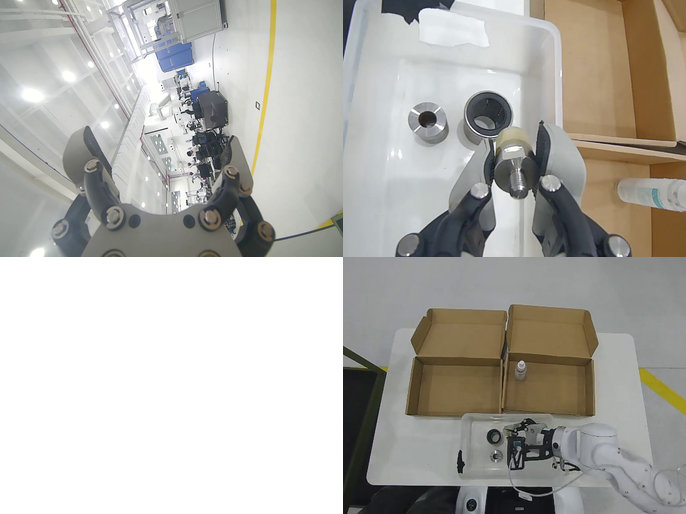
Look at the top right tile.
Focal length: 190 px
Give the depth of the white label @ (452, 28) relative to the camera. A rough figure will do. approx. 21 centimeters
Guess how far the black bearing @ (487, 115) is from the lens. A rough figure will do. approx. 24 centimeters
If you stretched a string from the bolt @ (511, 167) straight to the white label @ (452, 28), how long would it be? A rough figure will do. approx. 18 centimeters
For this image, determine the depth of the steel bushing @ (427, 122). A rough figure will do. approx. 22 centimeters
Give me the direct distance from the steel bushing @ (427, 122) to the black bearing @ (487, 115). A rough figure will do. approx. 7 centimeters
